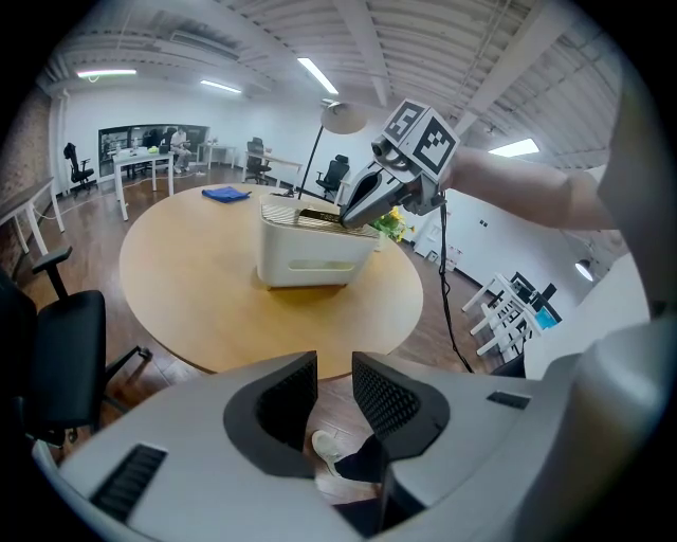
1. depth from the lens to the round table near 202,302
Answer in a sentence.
The z-distance from the camera to the round table near 202,302 is 19.2 cm.
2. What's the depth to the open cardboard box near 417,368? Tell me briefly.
This photo doesn't show any open cardboard box.
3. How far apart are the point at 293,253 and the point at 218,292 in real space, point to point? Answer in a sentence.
distance from the point at 293,253 to the point at 218,292 is roughly 14.0 cm
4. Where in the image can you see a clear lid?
I can't answer that: there isn't a clear lid in the photo.
